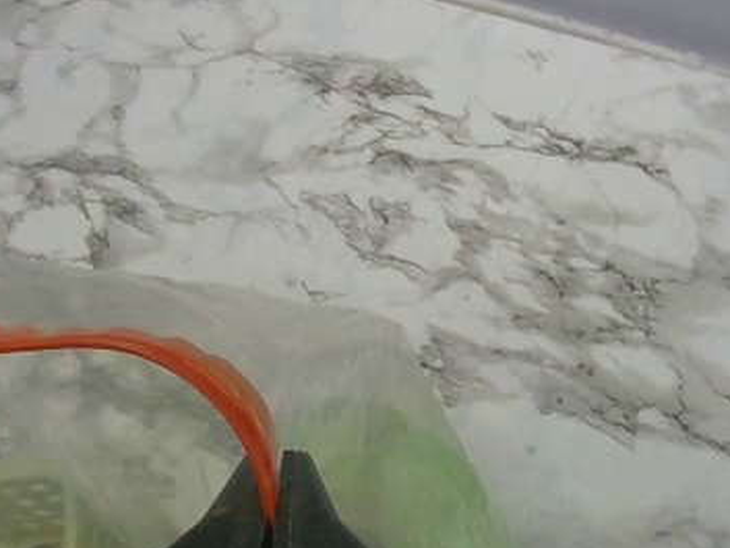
Q: For this image, determine the depth of point [114, 123]. Answer in m. Answer in JSON.
A: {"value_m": 0.534}
Q: For this image, determine the depth of point [9, 158]. Answer in m. Answer in JSON.
A: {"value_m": 0.532}
Q: For this image, determine the depth of point [520, 377]. Answer in m. Answer in JSON.
A: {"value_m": 0.412}
Q: For this image, determine the depth of point [323, 11]. Answer in m. Answer in JSON.
A: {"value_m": 0.557}
